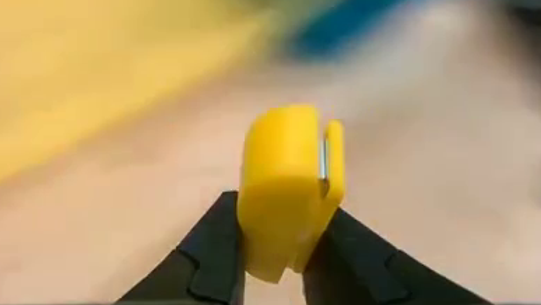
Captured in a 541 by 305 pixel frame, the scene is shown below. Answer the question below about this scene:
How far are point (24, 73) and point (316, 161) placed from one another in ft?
0.732

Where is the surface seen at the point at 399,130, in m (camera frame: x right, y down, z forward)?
(0.111, -0.020, 0.407)

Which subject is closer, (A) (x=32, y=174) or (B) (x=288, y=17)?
(A) (x=32, y=174)

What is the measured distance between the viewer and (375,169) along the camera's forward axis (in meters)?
0.370

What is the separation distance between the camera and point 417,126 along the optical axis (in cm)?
42.5

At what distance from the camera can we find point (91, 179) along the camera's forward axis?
0.240m

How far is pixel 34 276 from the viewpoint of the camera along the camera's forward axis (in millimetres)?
207

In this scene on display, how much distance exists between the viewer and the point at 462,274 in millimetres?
373

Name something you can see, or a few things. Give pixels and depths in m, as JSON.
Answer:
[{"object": "small yellow tape roll", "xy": [288, 188], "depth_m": 0.077}]

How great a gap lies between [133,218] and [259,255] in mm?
170

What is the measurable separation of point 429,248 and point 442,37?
266mm

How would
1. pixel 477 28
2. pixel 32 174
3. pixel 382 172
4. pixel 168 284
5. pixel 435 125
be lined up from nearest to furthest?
pixel 168 284 → pixel 32 174 → pixel 382 172 → pixel 435 125 → pixel 477 28

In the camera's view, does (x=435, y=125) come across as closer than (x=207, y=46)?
No

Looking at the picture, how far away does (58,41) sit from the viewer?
260 mm

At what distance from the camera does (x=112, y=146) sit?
0.255m

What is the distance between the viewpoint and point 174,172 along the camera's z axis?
271mm

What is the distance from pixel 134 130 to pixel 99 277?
87 millimetres

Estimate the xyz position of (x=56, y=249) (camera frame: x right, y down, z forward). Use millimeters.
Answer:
(-106, 48, 217)
